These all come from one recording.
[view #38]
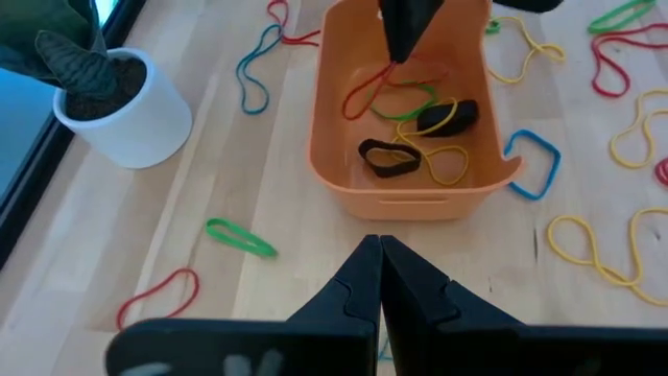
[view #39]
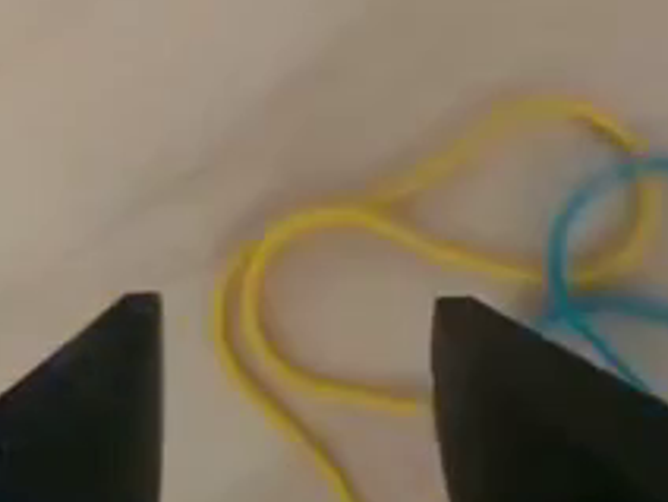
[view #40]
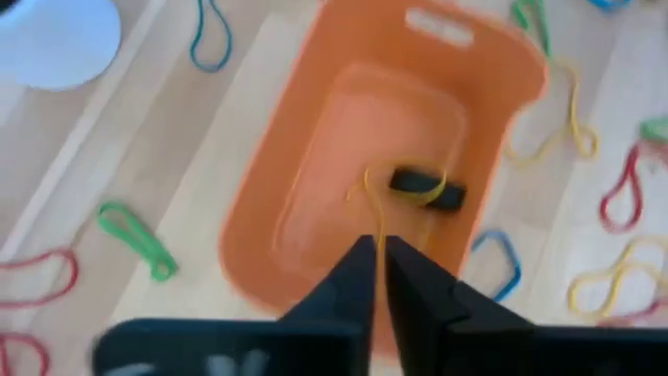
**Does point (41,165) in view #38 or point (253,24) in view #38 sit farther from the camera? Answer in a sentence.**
Between point (41,165) in view #38 and point (253,24) in view #38, the more distant from the lens is point (253,24) in view #38.

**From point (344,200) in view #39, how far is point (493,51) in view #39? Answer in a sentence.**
As the crow flies, point (344,200) in view #39 to point (493,51) in view #39 is 32 mm.

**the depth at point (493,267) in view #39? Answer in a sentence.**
The z-distance from the camera to point (493,267) in view #39 is 167 mm.

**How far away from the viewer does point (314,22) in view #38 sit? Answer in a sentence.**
Point (314,22) in view #38 has a depth from the camera of 421 mm.

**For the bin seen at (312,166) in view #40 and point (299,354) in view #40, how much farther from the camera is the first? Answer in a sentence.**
Along the optical axis, the bin seen at (312,166) in view #40 is offset behind point (299,354) in view #40 by 226 mm.

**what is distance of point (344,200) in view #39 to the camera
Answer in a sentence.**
The range from the camera to point (344,200) in view #39 is 165 mm.

